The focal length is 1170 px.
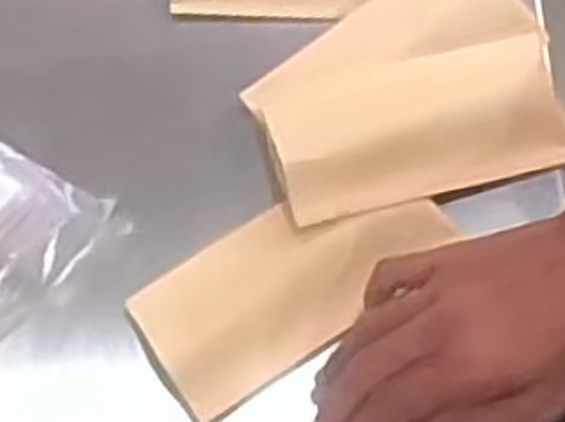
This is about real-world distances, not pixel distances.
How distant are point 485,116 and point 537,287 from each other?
0.470ft

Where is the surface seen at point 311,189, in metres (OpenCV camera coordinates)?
(0.015, -0.011, 0.593)

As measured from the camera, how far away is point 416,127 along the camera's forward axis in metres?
0.606

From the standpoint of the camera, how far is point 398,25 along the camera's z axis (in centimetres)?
62.7

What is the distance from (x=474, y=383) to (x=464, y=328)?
24 mm

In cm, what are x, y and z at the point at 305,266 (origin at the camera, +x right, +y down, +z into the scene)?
(1.2, 2.8, 59.3)

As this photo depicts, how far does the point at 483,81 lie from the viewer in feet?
2.037

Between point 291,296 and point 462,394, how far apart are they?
117mm

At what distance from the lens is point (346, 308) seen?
59.4 cm

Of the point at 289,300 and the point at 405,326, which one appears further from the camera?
the point at 289,300

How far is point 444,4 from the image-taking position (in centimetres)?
63.3

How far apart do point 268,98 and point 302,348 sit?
12.9cm

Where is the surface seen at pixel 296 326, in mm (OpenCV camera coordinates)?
(8, 58, 592)

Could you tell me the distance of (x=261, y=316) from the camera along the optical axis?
1.936ft

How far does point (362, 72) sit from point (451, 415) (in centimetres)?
19.2

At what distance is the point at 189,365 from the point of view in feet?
1.917

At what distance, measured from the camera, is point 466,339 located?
19.61 inches

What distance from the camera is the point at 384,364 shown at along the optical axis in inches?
20.40

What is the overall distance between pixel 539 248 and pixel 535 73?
151mm
